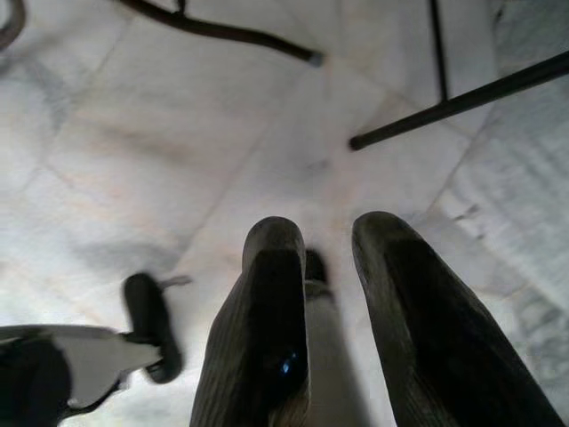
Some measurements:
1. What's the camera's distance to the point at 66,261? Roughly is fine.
26 in.
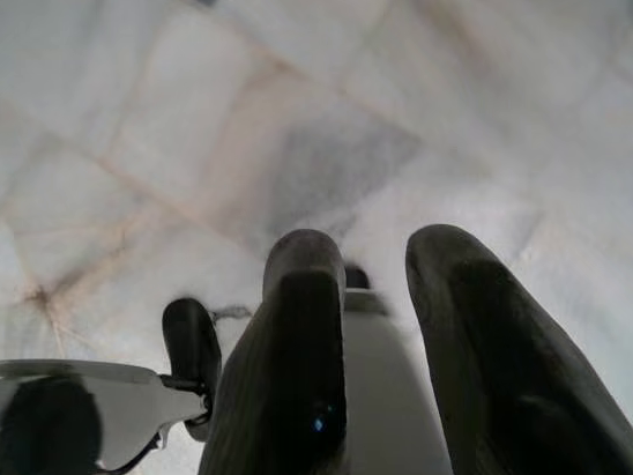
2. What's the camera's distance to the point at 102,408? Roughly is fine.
14 in.
